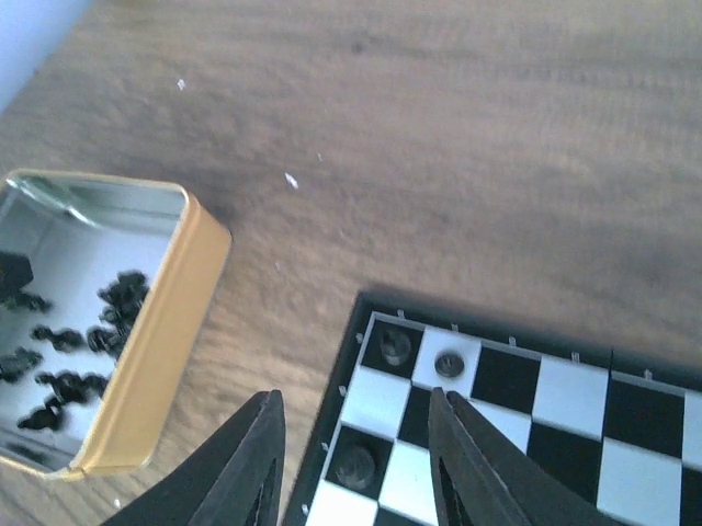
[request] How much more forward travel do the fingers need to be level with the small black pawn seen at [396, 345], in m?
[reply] 0.131 meters.
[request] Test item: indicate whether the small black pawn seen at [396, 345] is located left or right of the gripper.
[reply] Right.
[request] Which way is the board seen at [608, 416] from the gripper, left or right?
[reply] Right.
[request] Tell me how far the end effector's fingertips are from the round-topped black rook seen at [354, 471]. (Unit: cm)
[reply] 14.8 centimeters.
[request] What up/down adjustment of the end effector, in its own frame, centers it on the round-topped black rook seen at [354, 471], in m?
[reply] Down by 0.122 meters.
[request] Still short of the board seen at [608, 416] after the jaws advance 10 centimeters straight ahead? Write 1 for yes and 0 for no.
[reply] 0
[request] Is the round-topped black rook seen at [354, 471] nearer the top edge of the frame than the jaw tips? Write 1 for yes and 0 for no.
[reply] 0.
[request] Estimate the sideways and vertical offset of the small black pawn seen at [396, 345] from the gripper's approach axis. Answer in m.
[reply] Right by 0.024 meters, down by 0.076 meters.
